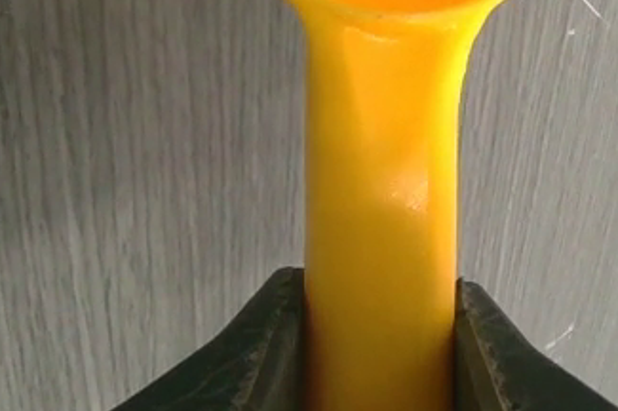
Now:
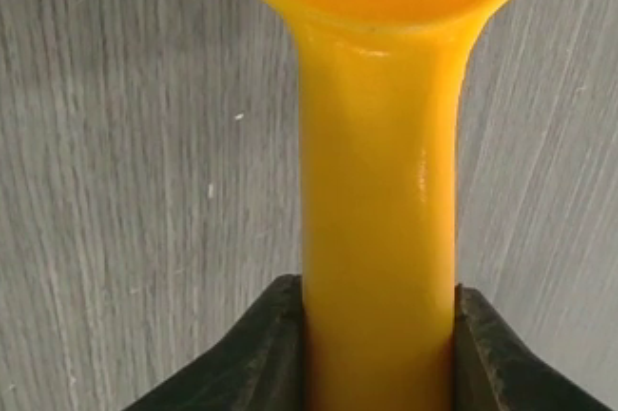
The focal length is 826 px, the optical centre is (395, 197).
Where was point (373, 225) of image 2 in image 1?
moved
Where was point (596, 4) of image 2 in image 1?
hidden
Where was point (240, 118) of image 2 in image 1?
out of view
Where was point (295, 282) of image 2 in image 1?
on the gripper
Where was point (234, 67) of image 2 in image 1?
out of view
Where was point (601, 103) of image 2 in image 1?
out of view
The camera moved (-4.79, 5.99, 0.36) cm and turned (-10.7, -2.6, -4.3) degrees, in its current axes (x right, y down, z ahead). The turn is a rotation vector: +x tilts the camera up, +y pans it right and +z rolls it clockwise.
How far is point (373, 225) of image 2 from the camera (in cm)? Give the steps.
Match in image 1: it moved, so can't triangulate
Depth by eye ≈ 11.6 cm
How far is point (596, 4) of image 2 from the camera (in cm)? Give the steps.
Match in image 1: hidden, so can't triangulate
Depth by eye ≈ 26.7 cm
